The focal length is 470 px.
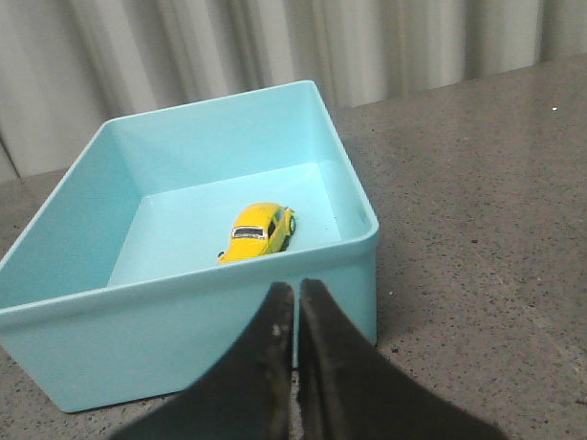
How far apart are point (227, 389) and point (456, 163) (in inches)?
20.48

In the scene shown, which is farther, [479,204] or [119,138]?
[119,138]

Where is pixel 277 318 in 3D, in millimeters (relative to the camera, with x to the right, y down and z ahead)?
(-3, 19, 91)

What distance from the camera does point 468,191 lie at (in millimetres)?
487

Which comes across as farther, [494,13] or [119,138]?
[494,13]

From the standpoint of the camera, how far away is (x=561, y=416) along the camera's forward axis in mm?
276

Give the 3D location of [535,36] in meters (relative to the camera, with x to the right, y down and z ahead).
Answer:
(0.363, -0.274, 0.705)

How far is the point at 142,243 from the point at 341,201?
219mm

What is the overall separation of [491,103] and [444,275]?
38.1 cm

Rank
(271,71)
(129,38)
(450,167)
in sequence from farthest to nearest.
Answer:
(271,71), (129,38), (450,167)

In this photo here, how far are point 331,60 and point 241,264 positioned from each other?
0.545 metres

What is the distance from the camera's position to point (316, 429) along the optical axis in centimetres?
7.0

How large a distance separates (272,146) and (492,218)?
0.260 m

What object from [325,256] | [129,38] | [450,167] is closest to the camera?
[325,256]

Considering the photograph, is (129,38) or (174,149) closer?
(174,149)

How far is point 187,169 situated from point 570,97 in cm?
51.9

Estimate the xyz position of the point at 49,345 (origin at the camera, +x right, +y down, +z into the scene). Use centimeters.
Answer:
(-14.7, 7.5, 28.9)

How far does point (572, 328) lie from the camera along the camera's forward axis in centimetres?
32.5

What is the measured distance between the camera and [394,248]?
427 millimetres

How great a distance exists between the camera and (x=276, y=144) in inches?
22.27

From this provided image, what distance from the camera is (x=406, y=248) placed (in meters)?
0.425

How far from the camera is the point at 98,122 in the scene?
69.2 cm

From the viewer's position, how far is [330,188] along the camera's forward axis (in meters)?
0.480
